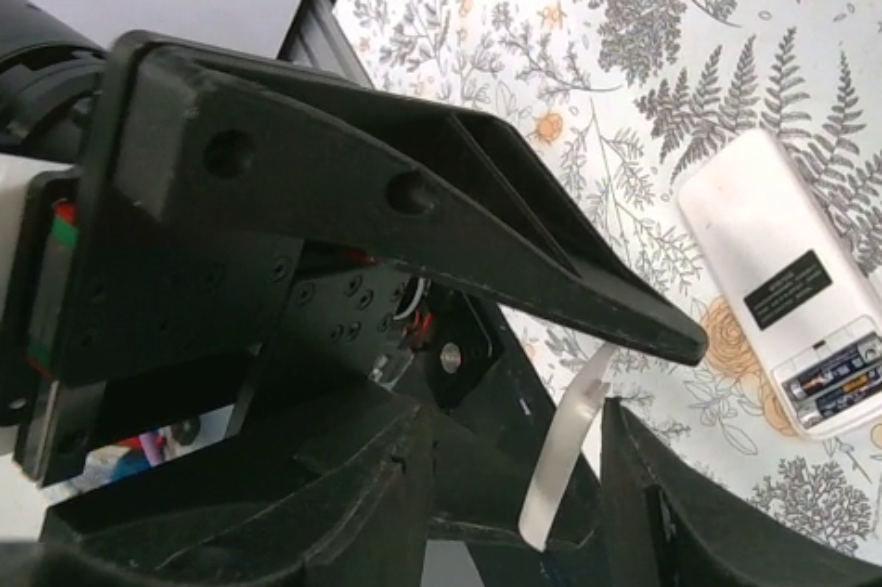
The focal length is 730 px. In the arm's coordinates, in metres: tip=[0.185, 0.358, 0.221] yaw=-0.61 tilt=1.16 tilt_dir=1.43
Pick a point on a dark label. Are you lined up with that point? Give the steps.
Dark label: pixel (803, 277)
Spot straight below the gripper: (879, 407)
Error right in the picture ≈ -0.026 m
Error up in the picture ≈ 0.054 m
Picture right, in the arm's axes = (cos(yaw), sin(yaw)) = (cos(-0.61), sin(-0.61)) = (0.820, -0.573)
Picture up, in the arm's axes = (-sin(yaw), cos(yaw)) = (0.573, 0.820)
Move = error right * picture right + error up * picture up = -0.026 * (0.820, -0.573) + 0.054 * (0.573, 0.820) = (0.010, 0.059) m
New position = tip + move = (0.185, 0.358) + (0.010, 0.059) = (0.195, 0.417) m
Distance to move = sqrt(0.010^2 + 0.059^2) = 0.060 m
Lined up (within 0.02 m)? 0.060 >= 0.02, so no
